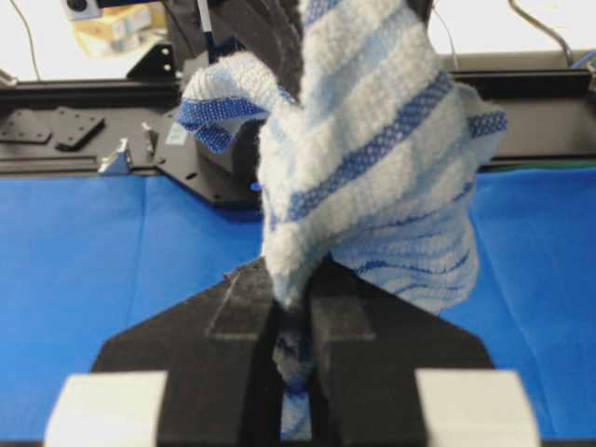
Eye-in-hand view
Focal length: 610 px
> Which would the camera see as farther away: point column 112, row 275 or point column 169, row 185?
point column 169, row 185
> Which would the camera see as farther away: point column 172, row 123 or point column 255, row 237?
point column 172, row 123
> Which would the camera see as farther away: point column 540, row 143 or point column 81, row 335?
point column 540, row 143
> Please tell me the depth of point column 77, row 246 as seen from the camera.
Somewhere near 20 inches.
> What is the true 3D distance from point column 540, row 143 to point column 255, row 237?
The distance is about 12 inches.
